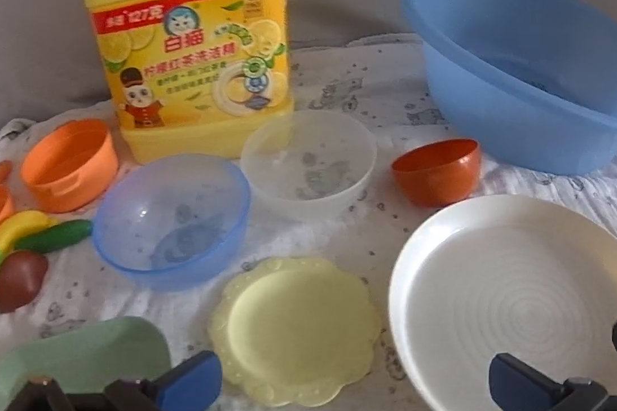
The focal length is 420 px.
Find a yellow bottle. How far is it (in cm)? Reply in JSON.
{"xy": [187, 9], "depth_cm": 23.0}
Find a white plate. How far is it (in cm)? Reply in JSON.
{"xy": [516, 274], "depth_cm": 26.7}
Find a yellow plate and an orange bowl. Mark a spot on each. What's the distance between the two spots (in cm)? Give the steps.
Yellow plate: pixel (294, 330), depth ~ 23.7 cm
Orange bowl: pixel (435, 175), depth ~ 26.9 cm
Gap in the image plane ~ 13.0 cm
Depth gap = 26.9 - 23.7 = 3.2 cm
Distance = sqrt(gap in the image plane**2 + depth gap**2) = sqrt(13.0**2 + 3.2**2) = 13.4 cm
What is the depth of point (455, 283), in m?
0.262
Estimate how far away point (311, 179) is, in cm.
31.5
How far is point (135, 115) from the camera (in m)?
0.287
